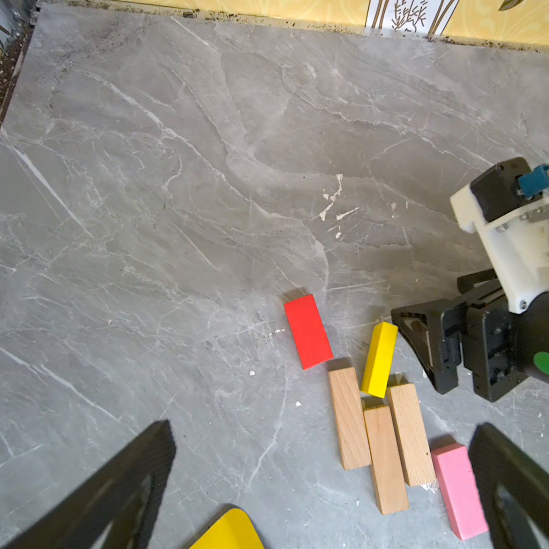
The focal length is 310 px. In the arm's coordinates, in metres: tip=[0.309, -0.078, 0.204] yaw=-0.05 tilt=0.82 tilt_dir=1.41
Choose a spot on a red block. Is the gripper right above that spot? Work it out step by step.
Red block: pixel (303, 315)
Spot straight below the gripper: (291, 402)
Gap right in the picture ≈ 0.008 m
Gap up in the picture ≈ 0.073 m
Picture right, in the arm's axes = (cos(yaw), sin(yaw)) = (cos(-0.05), sin(-0.05)) = (0.999, -0.050)
Picture up, in the arm's axes = (-sin(yaw), cos(yaw)) = (0.050, 0.999)
Move = gap right × picture right + gap up × picture up = 0.008 × (0.999, -0.050) + 0.073 × (0.050, 0.999) = (0.012, 0.073) m
New position = tip + move = (0.309, -0.078) + (0.012, 0.073) = (0.321, -0.005) m
Length of the move = √(0.012² + 0.073²) = 0.074 m
Lined up (within 0.02 m)? 0.074 ≥ 0.02, so no
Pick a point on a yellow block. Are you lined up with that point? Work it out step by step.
Yellow block: pixel (382, 346)
Spot straight below the gripper: (291, 402)
Gap right in the picture ≈ 0.082 m
Gap up in the picture ≈ 0.045 m
Picture right, in the arm's axes = (cos(yaw), sin(yaw)) = (cos(-0.05), sin(-0.05)) = (0.999, -0.050)
Picture up, in the arm's axes = (-sin(yaw), cos(yaw)) = (0.050, 0.999)
Move = gap right × picture right + gap up × picture up = 0.082 × (0.999, -0.050) + 0.045 × (0.050, 0.999) = (0.084, 0.041) m
New position = tip + move = (0.309, -0.078) + (0.084, 0.041) = (0.393, -0.037) m
Length of the move = √(0.084² + 0.041²) = 0.093 m
Lined up (within 0.02 m)? 0.093 ≥ 0.02, so no
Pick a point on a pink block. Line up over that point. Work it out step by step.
Pink block: pixel (452, 464)
Spot straight below the gripper: (291, 402)
Gap right in the picture ≈ 0.140 m
Gap up in the picture ≈ -0.047 m
Picture right, in the arm's axes = (cos(yaw), sin(yaw)) = (cos(-0.05), sin(-0.05)) = (0.999, -0.050)
Picture up, in the arm's axes = (-sin(yaw), cos(yaw)) = (0.050, 0.999)
Move = gap right × picture right + gap up × picture up = 0.140 × (0.999, -0.050) + (-0.047) × (0.050, 0.999) = (0.138, -0.054) m
New position = tip + move = (0.309, -0.078) + (0.138, -0.054) = (0.447, -0.132) m
Length of the move = √(0.138² + (-0.054)²) = 0.148 m
Lined up to begin with (within 0.02 m)? 0.148 ≥ 0.02, so no
